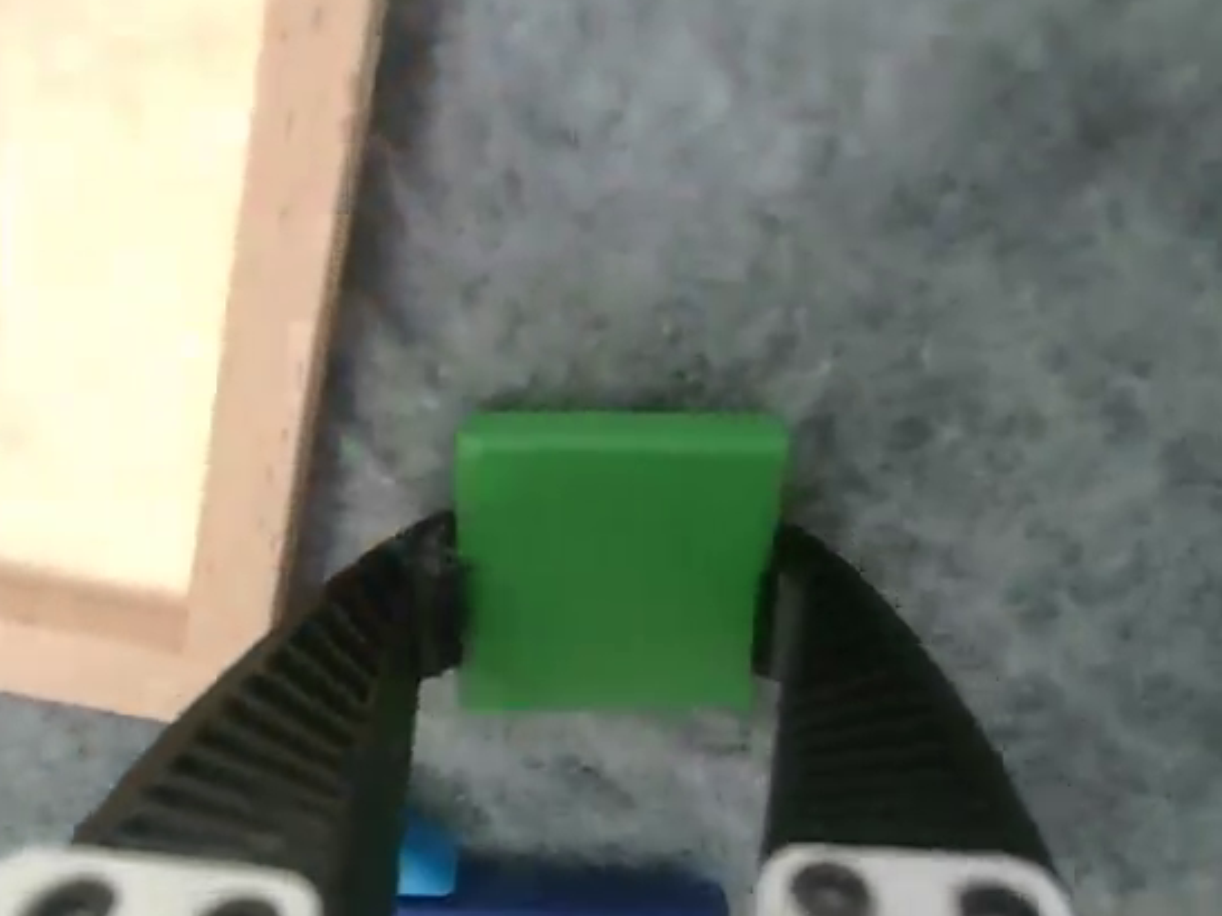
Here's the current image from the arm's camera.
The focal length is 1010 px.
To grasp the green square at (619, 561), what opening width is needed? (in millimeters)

Measured across, the green square at (619, 561) comes to 33mm.

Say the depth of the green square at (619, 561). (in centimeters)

Measured from the camera, the green square at (619, 561) is 10.7cm away.

